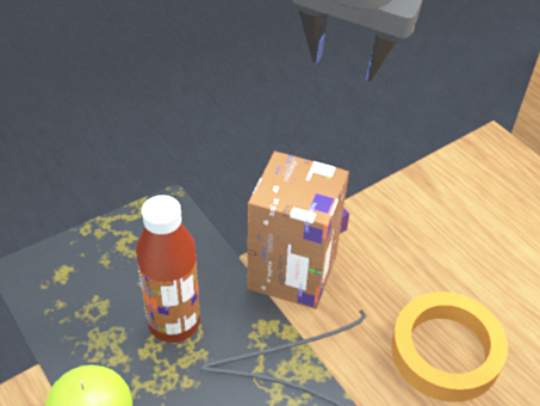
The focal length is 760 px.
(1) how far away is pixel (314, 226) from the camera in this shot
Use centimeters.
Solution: About 66.5 centimetres
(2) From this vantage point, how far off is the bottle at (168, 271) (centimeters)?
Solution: About 64.4 centimetres
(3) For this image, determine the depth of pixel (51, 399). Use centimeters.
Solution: About 62.3 centimetres
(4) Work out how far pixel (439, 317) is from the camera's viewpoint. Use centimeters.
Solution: About 74.7 centimetres
